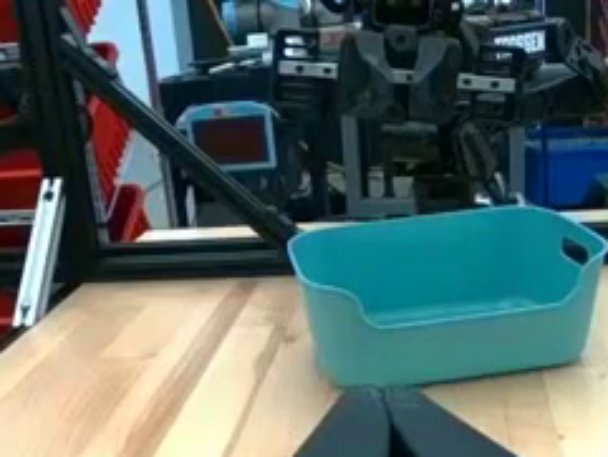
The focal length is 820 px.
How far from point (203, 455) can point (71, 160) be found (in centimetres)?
37.7

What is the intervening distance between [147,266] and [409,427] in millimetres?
724

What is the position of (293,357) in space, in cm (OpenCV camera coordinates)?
(-0.8, 9.5, 60.0)

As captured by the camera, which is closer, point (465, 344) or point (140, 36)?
point (465, 344)

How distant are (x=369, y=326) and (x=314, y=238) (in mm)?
121

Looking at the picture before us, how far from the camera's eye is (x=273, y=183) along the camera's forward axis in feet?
7.339

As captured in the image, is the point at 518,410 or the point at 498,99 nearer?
the point at 518,410

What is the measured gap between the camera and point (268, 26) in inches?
89.01

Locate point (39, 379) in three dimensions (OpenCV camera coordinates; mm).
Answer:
(-197, 113, 600)

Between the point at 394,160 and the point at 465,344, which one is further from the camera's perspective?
the point at 394,160

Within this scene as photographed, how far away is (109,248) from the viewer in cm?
80.5

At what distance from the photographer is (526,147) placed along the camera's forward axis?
7.935ft

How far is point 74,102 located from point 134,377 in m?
0.290

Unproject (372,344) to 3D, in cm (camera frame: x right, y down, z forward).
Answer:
(4.3, 7.4, 51.5)

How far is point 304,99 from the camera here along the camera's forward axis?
0.624m

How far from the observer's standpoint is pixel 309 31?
620 mm

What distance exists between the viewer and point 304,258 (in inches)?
23.90

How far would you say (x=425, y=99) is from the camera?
0.581 metres

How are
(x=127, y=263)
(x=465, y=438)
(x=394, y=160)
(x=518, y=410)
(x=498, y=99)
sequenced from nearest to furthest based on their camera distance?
1. (x=465, y=438)
2. (x=518, y=410)
3. (x=498, y=99)
4. (x=394, y=160)
5. (x=127, y=263)

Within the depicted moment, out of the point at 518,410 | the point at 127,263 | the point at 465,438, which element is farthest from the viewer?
the point at 127,263

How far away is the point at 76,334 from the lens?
2.226 ft

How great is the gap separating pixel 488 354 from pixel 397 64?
0.716ft
